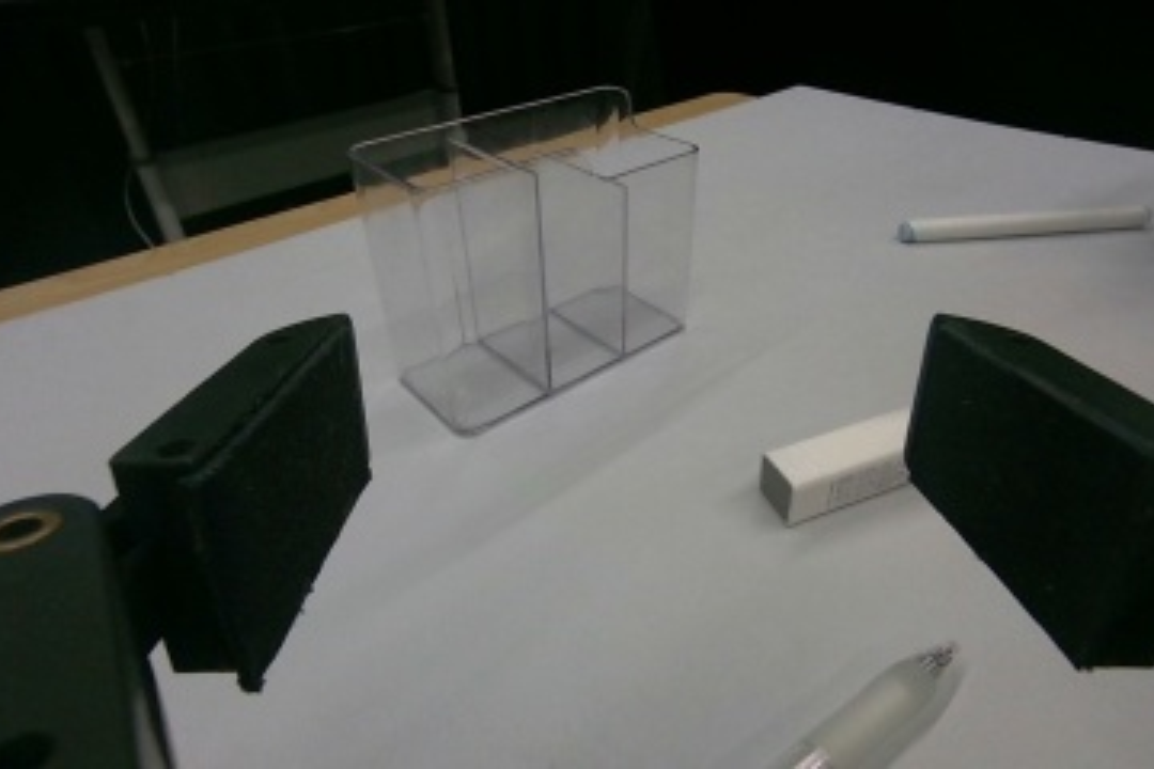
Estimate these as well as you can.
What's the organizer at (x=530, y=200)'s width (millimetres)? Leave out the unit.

132

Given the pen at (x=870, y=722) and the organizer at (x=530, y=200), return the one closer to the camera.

pen

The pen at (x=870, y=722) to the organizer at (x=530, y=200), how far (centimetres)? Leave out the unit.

18.8

